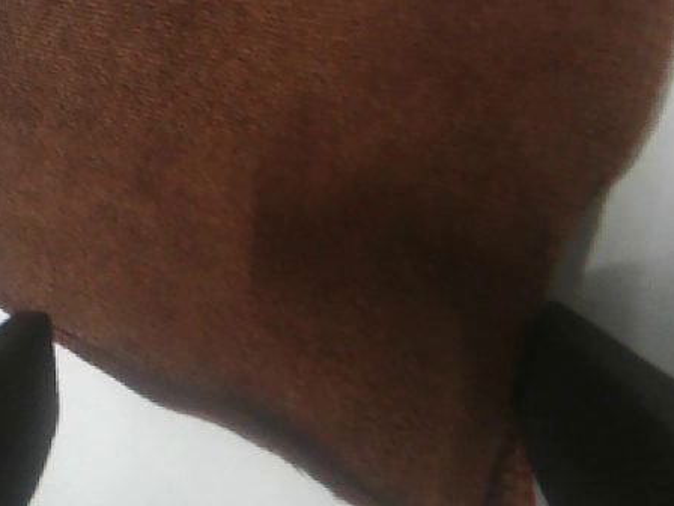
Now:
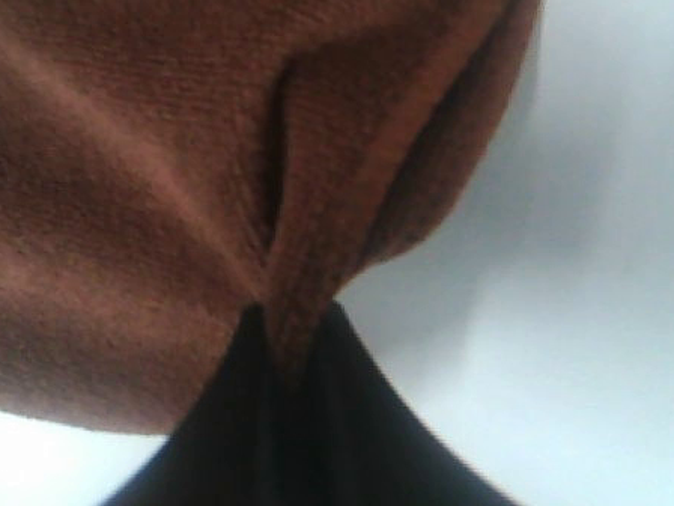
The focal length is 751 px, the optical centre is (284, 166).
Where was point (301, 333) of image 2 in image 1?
on the gripper
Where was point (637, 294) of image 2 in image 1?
out of view
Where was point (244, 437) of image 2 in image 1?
on the gripper
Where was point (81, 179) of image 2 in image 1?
out of view
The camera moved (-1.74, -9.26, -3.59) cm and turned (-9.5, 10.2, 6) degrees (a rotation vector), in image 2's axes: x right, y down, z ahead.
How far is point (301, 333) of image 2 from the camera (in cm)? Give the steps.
In image 1: it moves with the camera, so can't triangulate
Estimated depth ≈ 10.5 cm
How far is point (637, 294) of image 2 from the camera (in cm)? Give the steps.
In image 1: out of view, so can't triangulate
Estimated depth ≈ 12.0 cm
